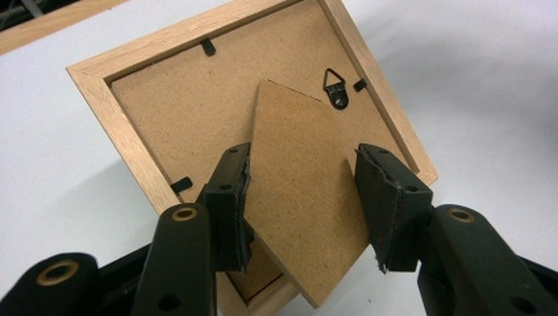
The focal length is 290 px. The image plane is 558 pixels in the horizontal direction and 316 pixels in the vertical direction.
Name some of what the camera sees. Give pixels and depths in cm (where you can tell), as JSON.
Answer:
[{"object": "backing board", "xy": [178, 112], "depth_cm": 10.3}, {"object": "triangular hanger", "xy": [336, 87]}]

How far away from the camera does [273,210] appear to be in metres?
0.07

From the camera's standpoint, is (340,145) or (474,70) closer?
(340,145)

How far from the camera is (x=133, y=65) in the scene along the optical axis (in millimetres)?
97

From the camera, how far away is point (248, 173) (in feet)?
0.25

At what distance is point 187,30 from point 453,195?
16.0cm

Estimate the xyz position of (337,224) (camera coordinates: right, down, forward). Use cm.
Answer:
(1.6, 1.8, 7.9)

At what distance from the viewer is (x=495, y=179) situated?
167 millimetres

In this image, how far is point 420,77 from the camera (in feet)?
0.72

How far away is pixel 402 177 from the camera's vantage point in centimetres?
7.3

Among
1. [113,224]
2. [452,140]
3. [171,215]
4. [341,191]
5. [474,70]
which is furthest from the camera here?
[474,70]

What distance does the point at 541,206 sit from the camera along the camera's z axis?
156mm

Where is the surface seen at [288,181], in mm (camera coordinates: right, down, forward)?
(3, 6, 81)

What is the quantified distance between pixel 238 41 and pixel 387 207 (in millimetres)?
87

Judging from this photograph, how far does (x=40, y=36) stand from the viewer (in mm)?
318

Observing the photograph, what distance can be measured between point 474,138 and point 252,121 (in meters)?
0.16

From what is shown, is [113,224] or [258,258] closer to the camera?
[258,258]

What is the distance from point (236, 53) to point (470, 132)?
162 millimetres
